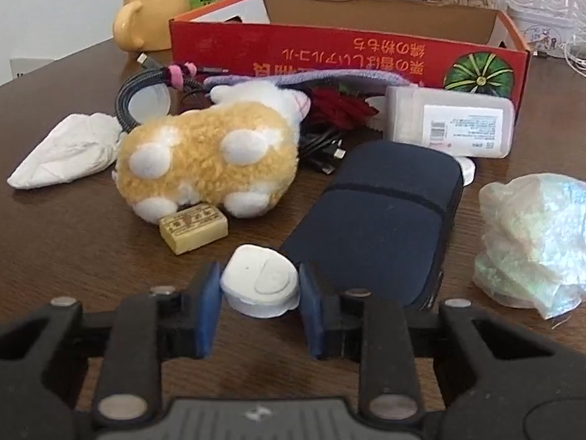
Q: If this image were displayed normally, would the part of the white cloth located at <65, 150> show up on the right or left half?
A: left
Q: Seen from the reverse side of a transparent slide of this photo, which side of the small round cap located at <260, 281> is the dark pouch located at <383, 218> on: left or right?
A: left
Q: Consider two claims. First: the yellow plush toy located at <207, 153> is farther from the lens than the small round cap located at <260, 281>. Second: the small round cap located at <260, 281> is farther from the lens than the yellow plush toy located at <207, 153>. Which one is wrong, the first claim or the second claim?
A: the second claim
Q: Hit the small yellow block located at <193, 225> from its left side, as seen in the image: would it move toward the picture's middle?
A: yes
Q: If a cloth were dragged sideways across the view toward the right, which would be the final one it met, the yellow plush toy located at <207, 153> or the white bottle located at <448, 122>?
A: the white bottle
